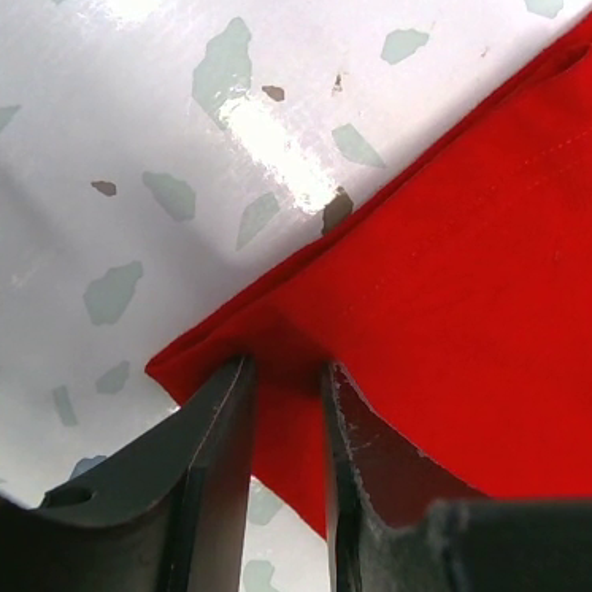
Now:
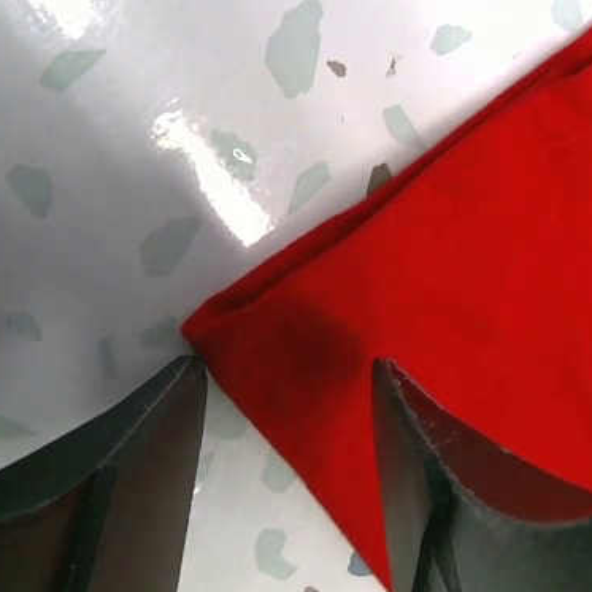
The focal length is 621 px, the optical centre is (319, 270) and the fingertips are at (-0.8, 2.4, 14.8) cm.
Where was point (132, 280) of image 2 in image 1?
[80, 329]
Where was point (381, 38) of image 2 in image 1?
[321, 54]
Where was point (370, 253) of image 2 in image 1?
[336, 282]
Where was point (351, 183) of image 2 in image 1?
[306, 212]
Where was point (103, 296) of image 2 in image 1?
[53, 347]
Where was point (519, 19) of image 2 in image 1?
[486, 12]
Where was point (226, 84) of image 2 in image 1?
[152, 124]
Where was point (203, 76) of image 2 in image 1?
[127, 119]
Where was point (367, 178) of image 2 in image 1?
[323, 206]
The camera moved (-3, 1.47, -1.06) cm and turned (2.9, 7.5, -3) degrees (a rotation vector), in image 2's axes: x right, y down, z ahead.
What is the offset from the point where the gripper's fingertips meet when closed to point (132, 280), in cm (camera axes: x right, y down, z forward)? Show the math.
Same point in image 1: (80, 329)
Lens distortion: small
With the camera's turn undone = (80, 329) rotated by (-2.9, -7.5, 3) degrees = (-25, 350)
Parallax in x = -25 - 132 = -157 px
Pixels from centre = -25 - 319 = -344 px
Depth = (focal length · move right - pixels from centre · move ahead) / parallax = (621 · (-3) - (-344) · (-1.06)) / (-157) = (-1863 - 364.64) / (-157) = -2227.64 / (-157) = 14.2 cm
Right of the camera = (x - centre x) · depth / focal length = (132 - 319) · 14.2 / 621 = -4.3 cm
Down from the camera = (y - centre y) · depth / focal length = (280 - 270) · 14.2 / 621 = 0.2 cm
From the fingertips = (right, down, depth) - fingertips = (-4.3, 0.2, 14.2) - (-0.8, 2.4, 14.8) = (-3.5, -2.2, -0.6) cm
Between the fingers? no
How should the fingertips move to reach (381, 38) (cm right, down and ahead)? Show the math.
Same point in image 1: (321, 54)
Lens distortion: small
With the camera's turn undone = (321, 54) rotated by (-2.9, -7.5, 3) degrees = (250, 86)
Parallax in x = 250 - 381 = -131 px
Pixels from centre = 250 - 319 = -69 px
Depth = (focal length · move right - pixels from centre · move ahead) / parallax = (621 · (-3) - (-69) · (-1.06)) / (-131) = (-1863 - 73.14) / (-131) = -1936.14 / (-131) = 14.8 cm
Right of the camera = (x - centre x) · depth / focal length = (381 - 319) · 14.8 / 621 = 1.5 cm
Down from the camera = (y - centre y) · depth / focal length = (38 - 270) · 14.8 / 621 = -5.5 cm
From the fingertips = (right, down, depth) - fingertips = (1.5, -5.5, 14.8) - (-0.8, 2.4, 14.8) = (2.3, -7.9, 0.0) cm
Between the fingers? no
